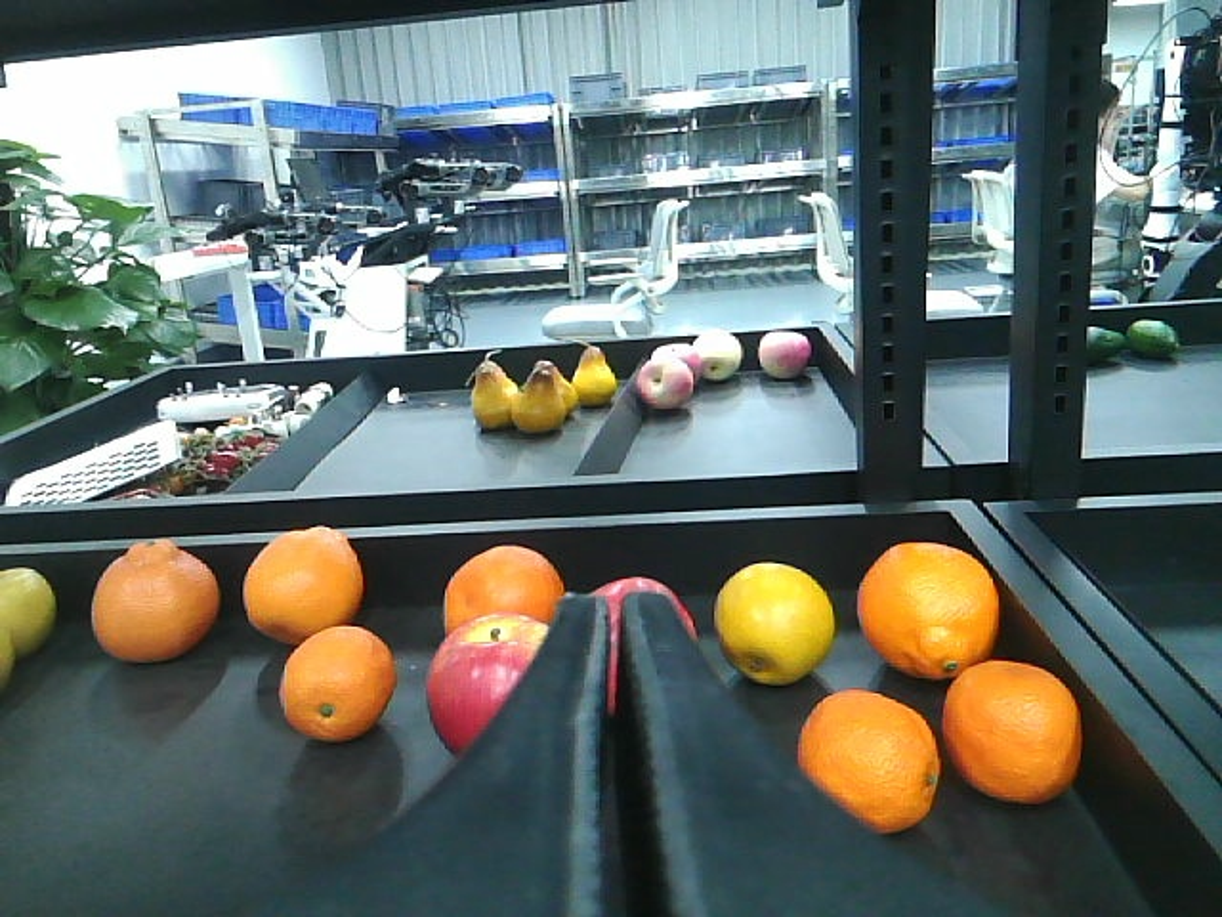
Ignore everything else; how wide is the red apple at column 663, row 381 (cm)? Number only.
8.6
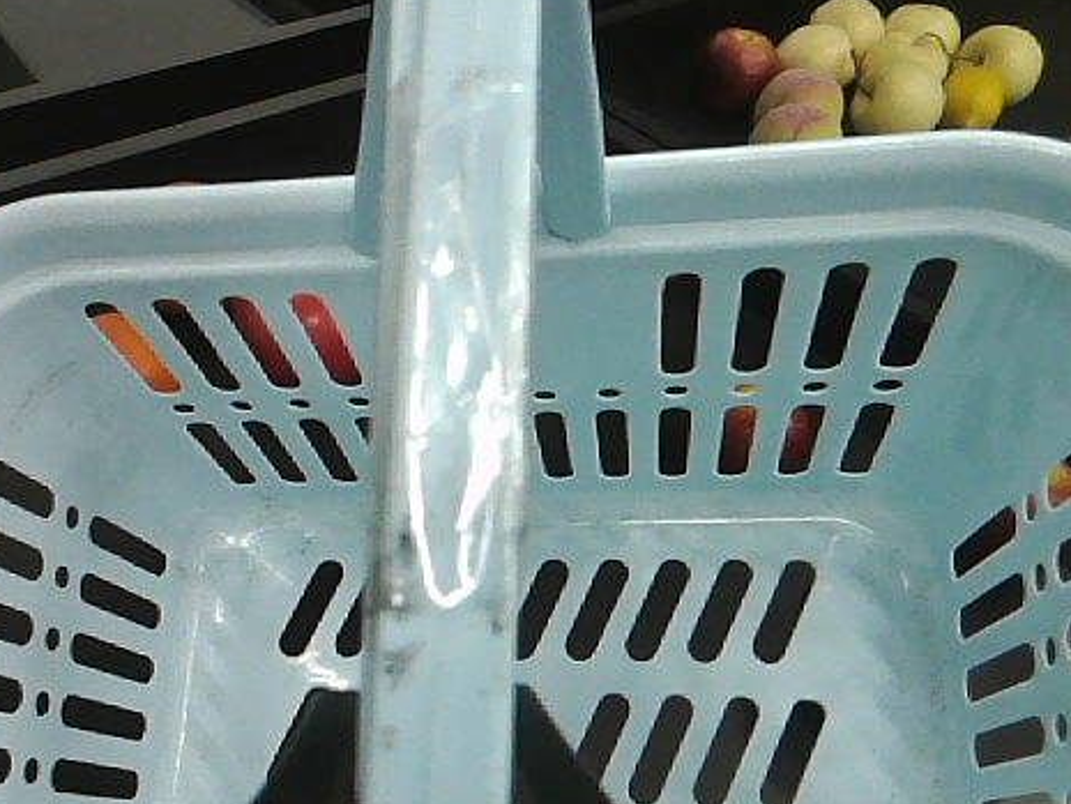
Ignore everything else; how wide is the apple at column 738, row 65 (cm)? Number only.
6.8
